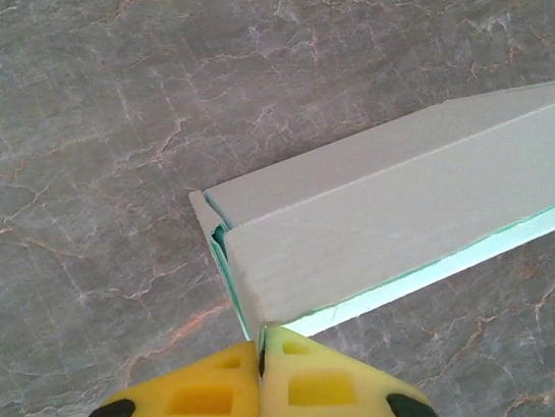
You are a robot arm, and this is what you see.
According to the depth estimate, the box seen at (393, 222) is 12.0 cm from the camera.
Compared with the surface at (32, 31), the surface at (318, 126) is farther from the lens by 4.6 cm.
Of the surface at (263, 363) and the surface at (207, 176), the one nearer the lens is the surface at (263, 363).
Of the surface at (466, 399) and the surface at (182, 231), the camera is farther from the surface at (466, 399).
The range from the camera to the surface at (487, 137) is 14.0 cm.
